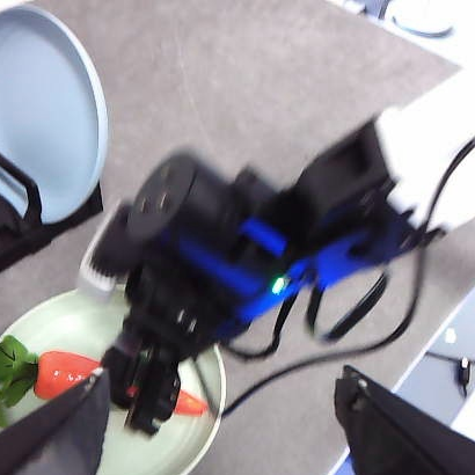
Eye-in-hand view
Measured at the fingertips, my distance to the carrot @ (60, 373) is 12.5 in.
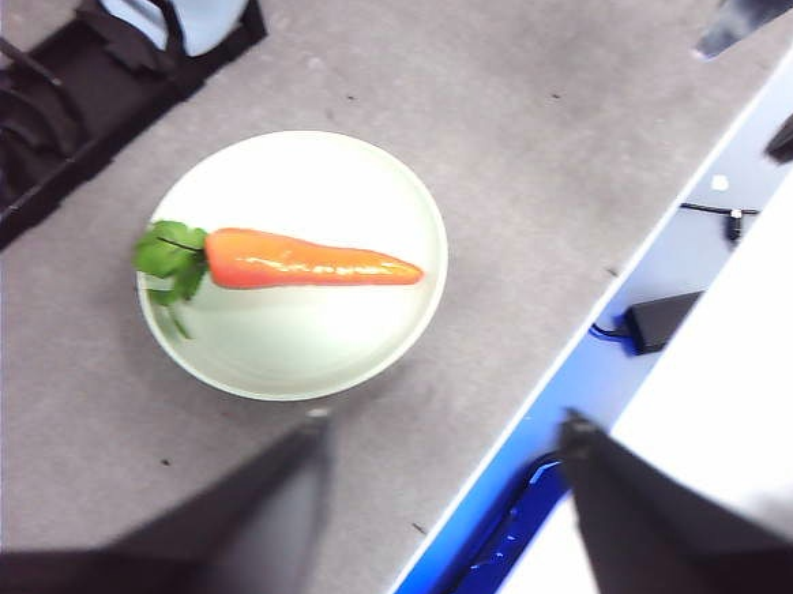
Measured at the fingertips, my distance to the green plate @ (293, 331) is 11.7 in.
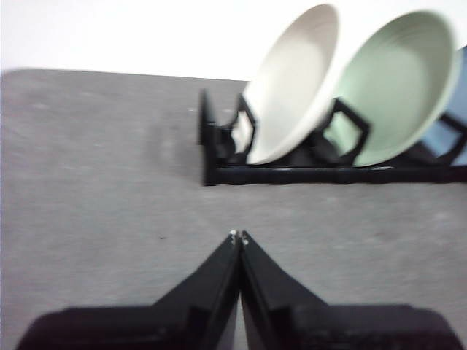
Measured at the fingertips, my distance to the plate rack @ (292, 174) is 10.9 in.
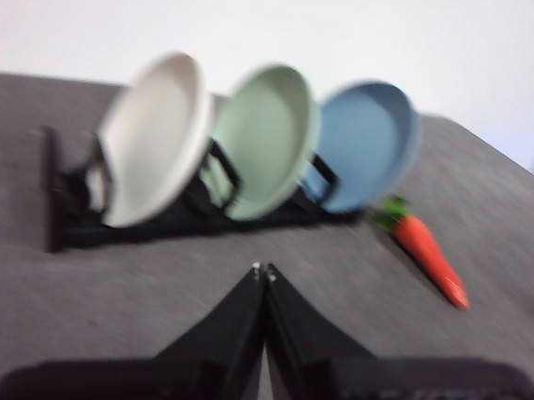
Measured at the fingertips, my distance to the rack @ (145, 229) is 13.7 in.
